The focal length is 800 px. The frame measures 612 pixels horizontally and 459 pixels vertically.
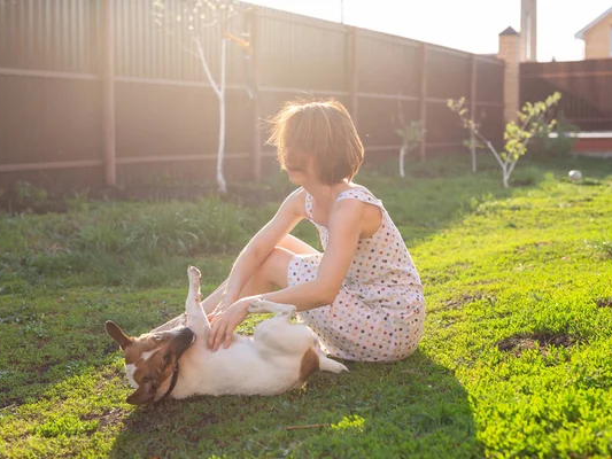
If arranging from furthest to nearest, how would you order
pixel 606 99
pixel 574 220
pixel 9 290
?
pixel 606 99 → pixel 574 220 → pixel 9 290

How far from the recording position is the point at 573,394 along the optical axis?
111 inches

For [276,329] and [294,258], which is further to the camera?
[294,258]

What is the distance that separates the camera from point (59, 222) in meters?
7.12

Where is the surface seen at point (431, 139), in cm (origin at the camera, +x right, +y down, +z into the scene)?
(270, -194, 1724)

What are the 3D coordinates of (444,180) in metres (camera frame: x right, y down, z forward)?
(2.24, -0.79, 12.91)

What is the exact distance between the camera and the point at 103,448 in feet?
10.0

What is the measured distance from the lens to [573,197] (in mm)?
10339

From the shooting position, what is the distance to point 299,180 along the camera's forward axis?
352 centimetres

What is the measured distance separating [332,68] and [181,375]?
1060 cm

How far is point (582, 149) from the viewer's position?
1987cm

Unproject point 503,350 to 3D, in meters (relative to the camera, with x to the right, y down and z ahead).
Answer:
(0.93, 0.57, 3.77)

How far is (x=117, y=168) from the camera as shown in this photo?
366 inches

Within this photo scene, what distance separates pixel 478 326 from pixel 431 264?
2.11 m

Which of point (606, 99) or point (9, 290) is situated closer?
point (9, 290)

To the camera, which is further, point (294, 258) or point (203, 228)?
point (203, 228)

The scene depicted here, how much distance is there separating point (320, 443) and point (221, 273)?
350 centimetres

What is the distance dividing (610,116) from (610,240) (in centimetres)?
1627

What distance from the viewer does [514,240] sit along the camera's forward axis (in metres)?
7.22

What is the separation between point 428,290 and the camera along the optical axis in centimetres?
537

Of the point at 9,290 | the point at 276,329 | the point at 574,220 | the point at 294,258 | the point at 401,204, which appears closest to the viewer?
the point at 276,329

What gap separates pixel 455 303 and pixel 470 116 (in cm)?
1480

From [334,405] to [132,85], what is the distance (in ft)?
23.0
